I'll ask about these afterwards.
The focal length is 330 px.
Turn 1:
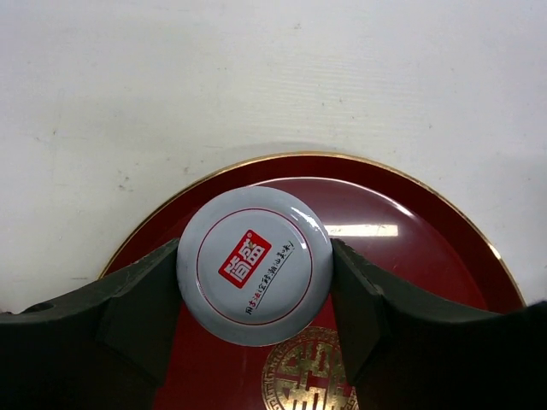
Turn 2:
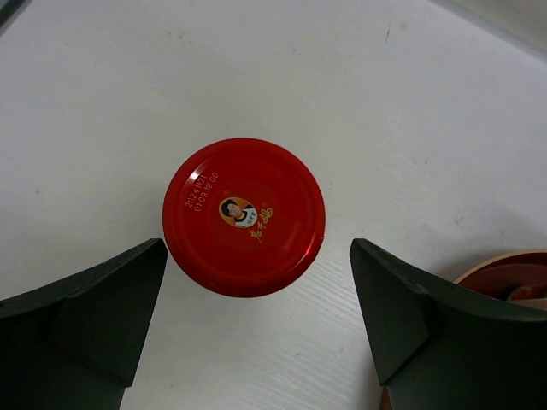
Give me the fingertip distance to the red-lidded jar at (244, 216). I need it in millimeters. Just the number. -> 22
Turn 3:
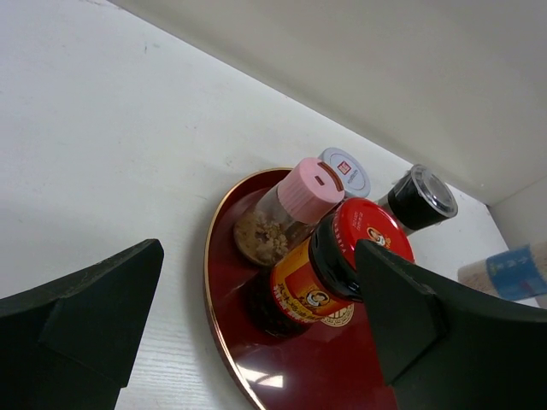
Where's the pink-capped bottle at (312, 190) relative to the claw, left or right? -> right
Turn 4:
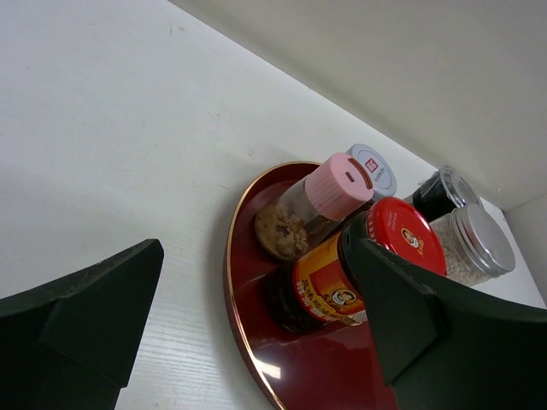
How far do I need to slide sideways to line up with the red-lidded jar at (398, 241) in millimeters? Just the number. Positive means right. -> +84
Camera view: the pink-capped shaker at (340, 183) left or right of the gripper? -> right
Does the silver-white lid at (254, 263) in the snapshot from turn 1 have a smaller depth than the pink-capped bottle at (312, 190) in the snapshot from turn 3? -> Yes
